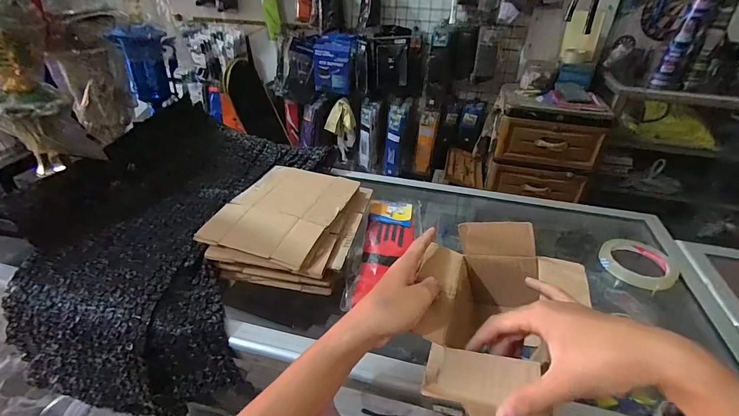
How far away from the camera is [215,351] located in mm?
429

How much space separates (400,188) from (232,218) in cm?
39.1

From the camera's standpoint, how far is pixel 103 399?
1.492 feet

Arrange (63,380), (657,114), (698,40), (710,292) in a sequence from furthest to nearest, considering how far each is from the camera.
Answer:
(657,114)
(698,40)
(710,292)
(63,380)

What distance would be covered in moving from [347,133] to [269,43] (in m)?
0.68

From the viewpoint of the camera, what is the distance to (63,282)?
0.45 metres

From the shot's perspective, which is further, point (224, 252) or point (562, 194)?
point (562, 194)

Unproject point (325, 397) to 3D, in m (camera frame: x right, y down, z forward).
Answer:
(-0.036, 0.156, 0.299)

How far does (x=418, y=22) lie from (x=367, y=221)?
1.58 metres

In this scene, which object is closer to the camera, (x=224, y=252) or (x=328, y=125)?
(x=224, y=252)

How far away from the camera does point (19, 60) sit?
441 mm

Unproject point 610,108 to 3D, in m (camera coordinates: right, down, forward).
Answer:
(1.000, -0.413, 1.508)

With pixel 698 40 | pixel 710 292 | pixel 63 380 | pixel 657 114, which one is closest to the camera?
pixel 63 380

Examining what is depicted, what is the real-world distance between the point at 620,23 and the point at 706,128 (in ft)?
1.92

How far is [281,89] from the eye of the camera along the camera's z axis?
1.90 metres

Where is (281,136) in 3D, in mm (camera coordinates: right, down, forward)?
(-558, -452, 2299)

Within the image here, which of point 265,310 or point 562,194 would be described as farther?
point 562,194

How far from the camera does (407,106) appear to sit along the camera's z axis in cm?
192.3

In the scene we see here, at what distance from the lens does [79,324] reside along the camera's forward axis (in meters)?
0.43

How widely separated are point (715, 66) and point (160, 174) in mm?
1983

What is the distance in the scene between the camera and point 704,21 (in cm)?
133.7

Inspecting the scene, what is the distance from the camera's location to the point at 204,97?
2173mm

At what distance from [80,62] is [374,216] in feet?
1.58
